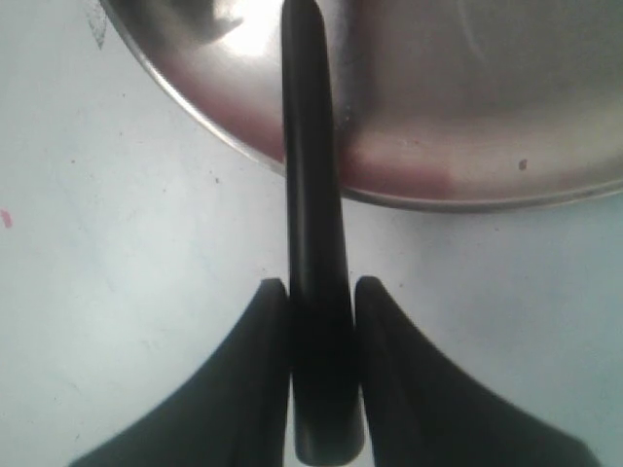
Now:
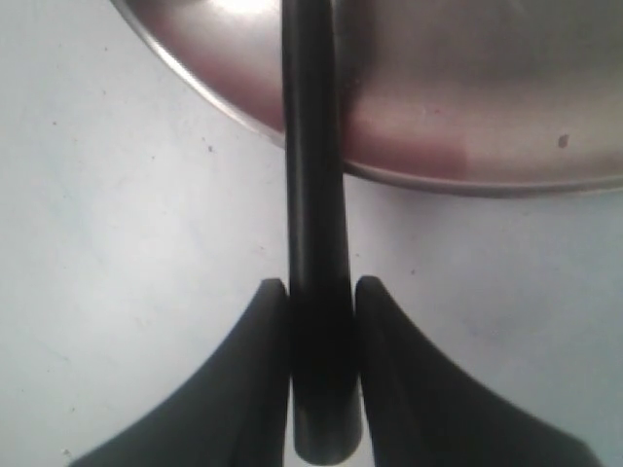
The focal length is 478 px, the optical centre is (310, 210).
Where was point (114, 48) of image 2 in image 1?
[131, 93]
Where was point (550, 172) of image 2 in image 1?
[518, 190]
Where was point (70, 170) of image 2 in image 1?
[85, 204]
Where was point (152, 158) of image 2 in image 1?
[163, 191]
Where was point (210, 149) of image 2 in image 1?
[217, 180]
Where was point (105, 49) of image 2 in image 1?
[123, 94]
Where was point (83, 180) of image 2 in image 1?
[97, 213]
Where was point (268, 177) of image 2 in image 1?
[271, 205]
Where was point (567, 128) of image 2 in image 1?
[529, 154]
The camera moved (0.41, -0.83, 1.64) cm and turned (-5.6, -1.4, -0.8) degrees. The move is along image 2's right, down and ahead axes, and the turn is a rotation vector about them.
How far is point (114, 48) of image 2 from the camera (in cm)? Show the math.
Match in image 1: (131, 93)
Lens distortion: small
Without the rotation = (131, 93) rotated by (5.6, 1.4, 0.8) degrees = (141, 41)
Shift in x = 141 - 114 = 27 px
Pixels from centre = 141 - 310 = -169 px
Depth = (focal length * move right - pixels from centre * move ahead) / shift = (478 * 0.41 - (-169) * 1.64) / 27 = (195.98 - (-277.16)) / 27 = 473.14 / 27 = 17.5 cm
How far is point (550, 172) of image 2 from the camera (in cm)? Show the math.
Match in image 1: (518, 190)
Lens distortion: small
Without the rotation = (518, 190) rotated by (5.6, 1.4, 0.8) degrees = (535, 145)
Shift in y = 145 - 172 = -27 px
Pixels from centre = 145 - 210 = -65 px
Depth = (focal length * move down - pixels from centre * move ahead) / shift = (478 * (-0.83) - (-65) * 1.64) / (-27) = (-396.74 - (-106.6)) / (-27) = -290.14 / (-27) = 10.7 cm
